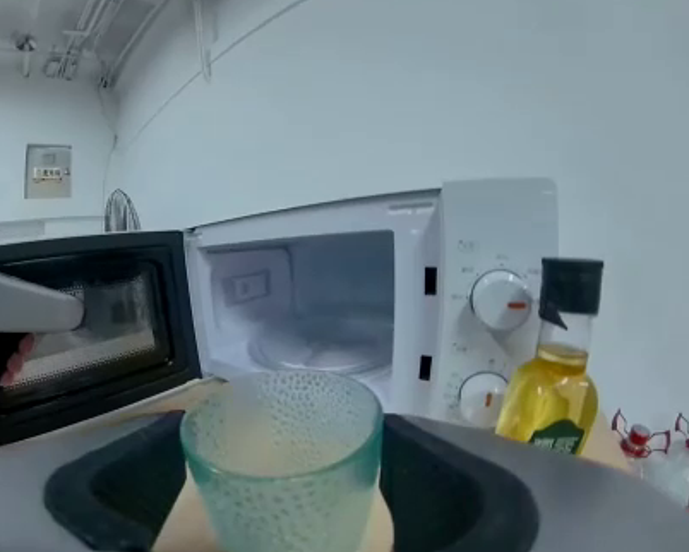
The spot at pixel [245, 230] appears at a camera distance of 11.4 inches.
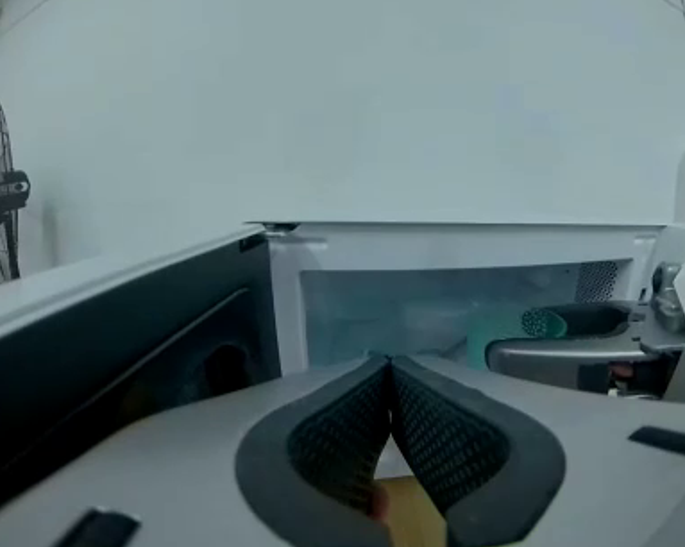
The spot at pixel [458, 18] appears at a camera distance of 22.0 inches.
